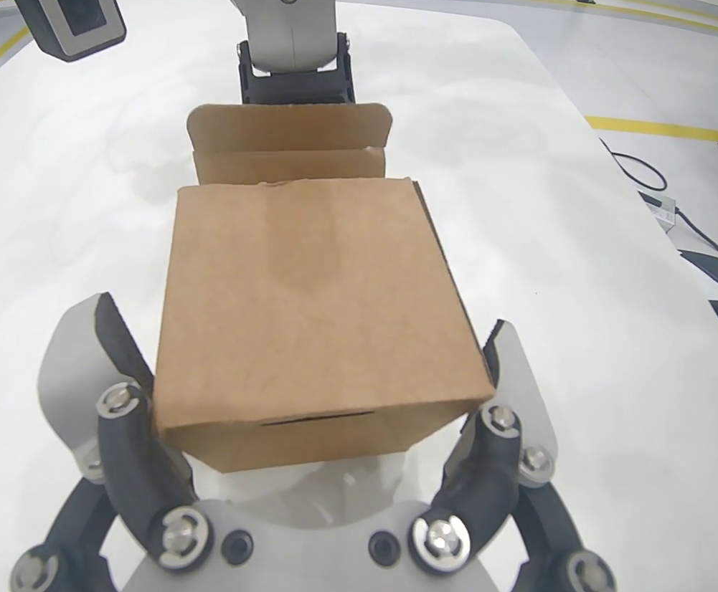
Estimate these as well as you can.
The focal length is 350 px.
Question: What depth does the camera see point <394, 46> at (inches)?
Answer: 15.7 inches

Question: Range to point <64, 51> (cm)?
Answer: 12.7 centimetres

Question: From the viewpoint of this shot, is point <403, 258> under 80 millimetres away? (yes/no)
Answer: no

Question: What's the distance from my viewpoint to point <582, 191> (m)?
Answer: 0.282 metres

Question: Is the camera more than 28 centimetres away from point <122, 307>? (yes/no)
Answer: no

